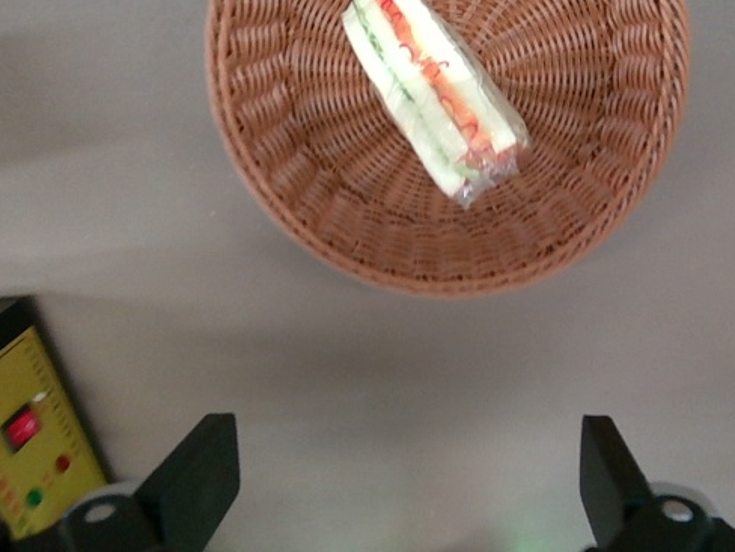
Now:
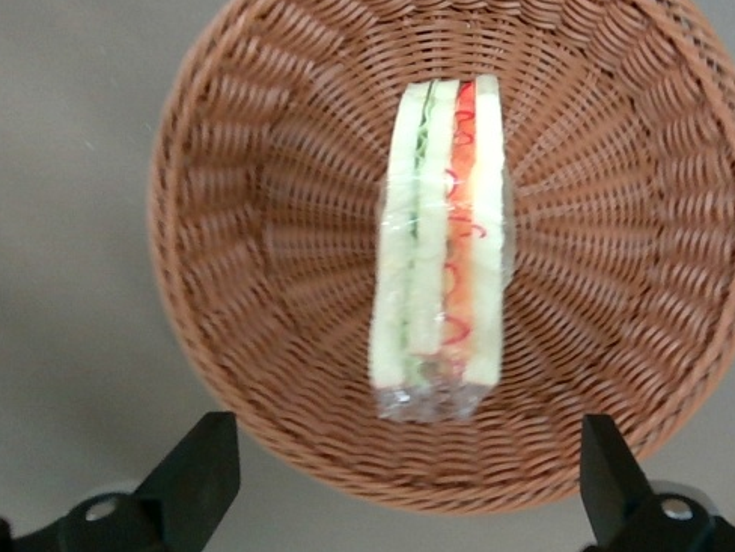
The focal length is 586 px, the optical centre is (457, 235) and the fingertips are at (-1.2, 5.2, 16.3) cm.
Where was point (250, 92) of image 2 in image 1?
[262, 103]
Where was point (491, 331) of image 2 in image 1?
[488, 111]
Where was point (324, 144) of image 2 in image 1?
[329, 96]
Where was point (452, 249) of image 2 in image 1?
[437, 88]
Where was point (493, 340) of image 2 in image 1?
[494, 116]
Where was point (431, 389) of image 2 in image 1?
[481, 172]
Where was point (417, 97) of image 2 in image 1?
[351, 17]
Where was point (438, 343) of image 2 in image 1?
[465, 145]
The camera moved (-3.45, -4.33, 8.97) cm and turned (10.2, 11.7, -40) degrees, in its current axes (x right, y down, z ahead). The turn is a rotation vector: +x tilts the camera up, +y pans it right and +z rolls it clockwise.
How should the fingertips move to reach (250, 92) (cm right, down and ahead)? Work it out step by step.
Match in image 1: (262, 103)
Lens distortion: small
Without the rotation = (262, 103) rotated by (-10.2, -11.7, 40) degrees = (244, 59)
Shift in y = 59 − 92 = -33 px
Pixels from centre = 59 − 235 = -176 px
Depth = (focal length × move down − pixels from centre × move ahead) / shift = (586 × (-4.33) − (-176) × 8.97) / (-33) = (-2537.38 − (-1578.72)) / (-33) = -958.66 / (-33) = 29.1 cm
Right of the camera = (x − centre x) × depth / focal length = (250 − 457) × 29.1 / 586 = -10.3 cm
Down from the camera = (y − centre y) × depth / focal length = (92 − 235) × 29.1 / 586 = -7.1 cm
From the fingertips = (right, down, depth) − fingertips = (-10.3, -7.1, 29.1) − (-1.2, 5.2, 16.3) = (-9.1, -12.3, 12.8) cm
If I closed now, would that point be between the fingertips? no
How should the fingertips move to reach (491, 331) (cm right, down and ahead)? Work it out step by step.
Match in image 1: (488, 111)
Lens distortion: small
Without the rotation = (488, 111) rotated by (-10.2, -11.7, 40) degrees = (414, 217)
Shift in y = 217 − 331 = -114 px
Pixels from centre = 217 − 235 = -18 px
Depth = (focal length × move down − pixels from centre × move ahead) / shift = (586 × (-4.33) − (-18) × 8.97) / (-114) = (-2537.38 − (-161.46)) / (-114) = -2375.92 / (-114) = 20.8 cm
Right of the camera = (x − centre x) × depth / focal length = (491 − 457) × 20.8 / 586 = 1.2 cm
Down from the camera = (y − centre y) × depth / focal length = (331 − 235) × 20.8 / 586 = 3.4 cm
From the fingertips = (right, down, depth) − fingertips = (1.2, 3.4, 20.8) − (-1.2, 5.2, 16.3) = (2.4, -1.8, 4.5) cm
If I closed now, would that point be between the fingertips? no
